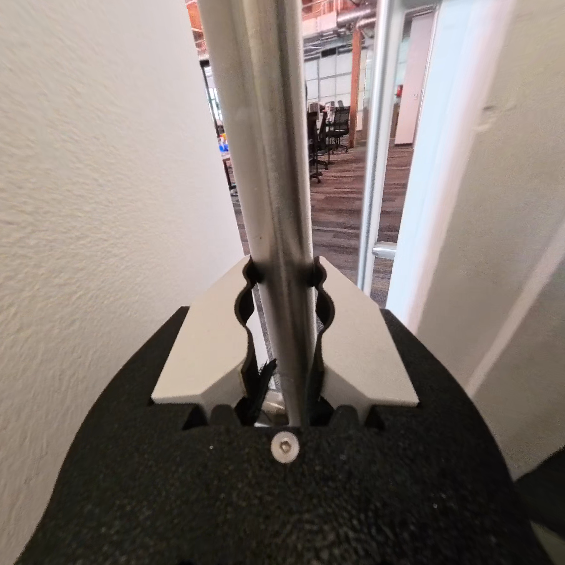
Input: At what distance from the camera does the spot at pixel (39, 385) appear? I need it in cm. Leave out the unit.
Output: 12.0
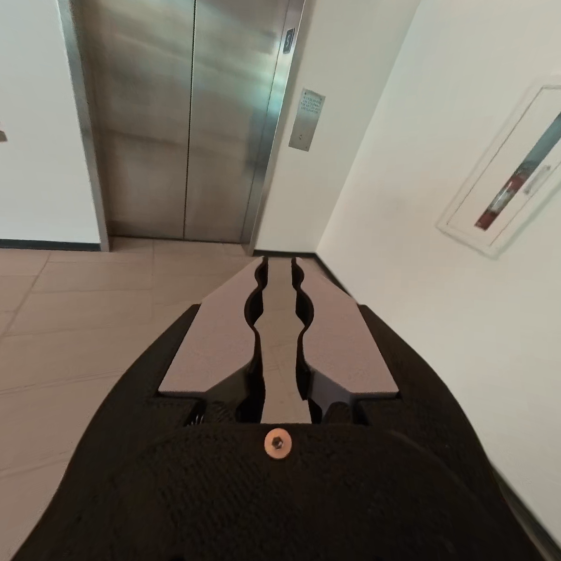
Input: At what distance from the camera does the spot at pixel (312, 143) appear? I need it in cm. Leave out the unit.
Output: 183.6
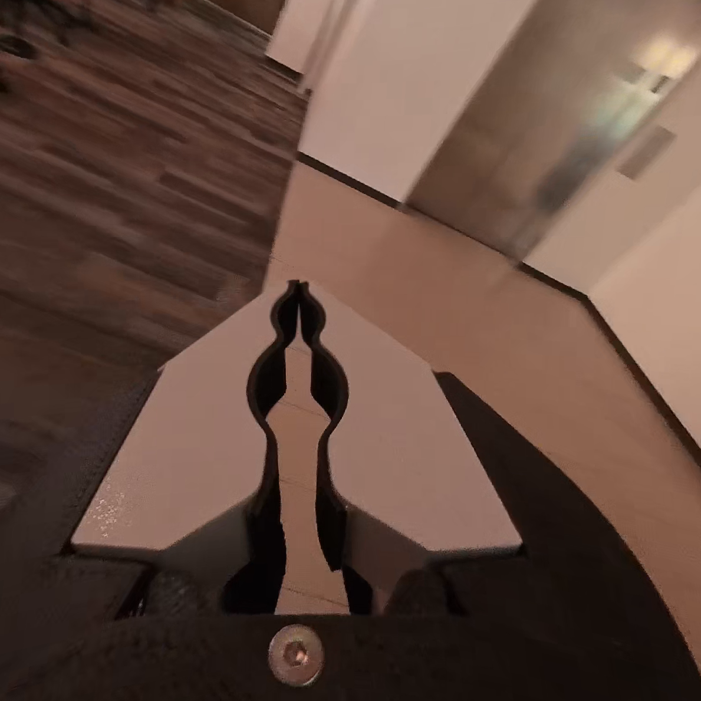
Input: At what distance from the camera does the spot at pixel (635, 76) appear? I need it in cm. Leave out the unit.
Output: 348.3
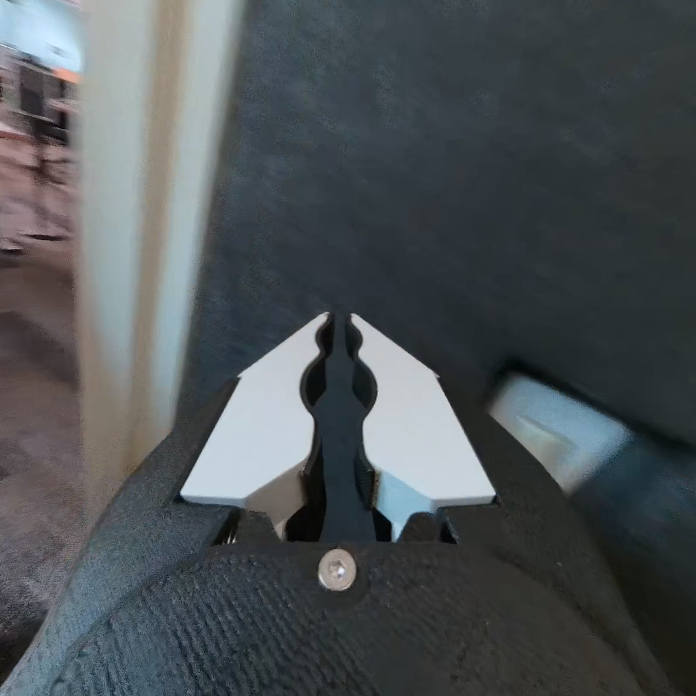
Input: At what distance from the camera does the spot at pixel (598, 436) appear? I need it in cm. Leave out the unit.
Output: 18.5
